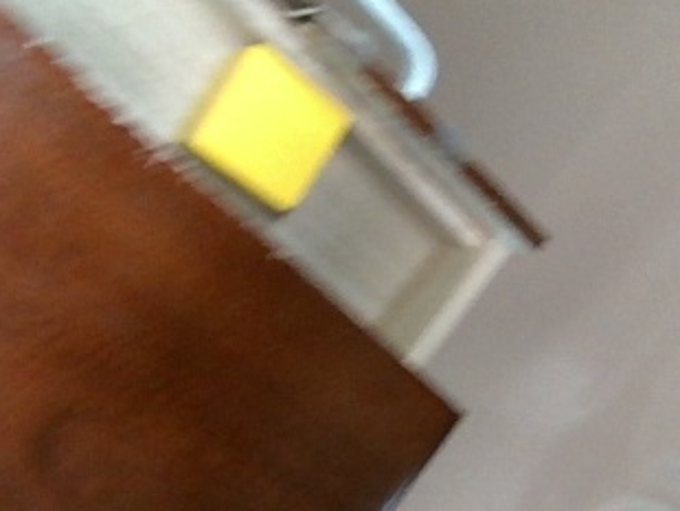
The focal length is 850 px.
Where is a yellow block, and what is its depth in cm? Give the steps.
Pixel: (266, 128)
Opposite edges: (215, 88), (323, 163)
Size in pixels = √((323 − 215)² + (163 − 88)²) = 131 px
True size ≈ 5.5 cm
Distance = focal length × true size / size in pixels = 850 × 5.5 / 131 = 35.7 cm
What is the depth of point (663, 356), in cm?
69.4
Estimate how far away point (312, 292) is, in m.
0.333
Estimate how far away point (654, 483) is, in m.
0.726
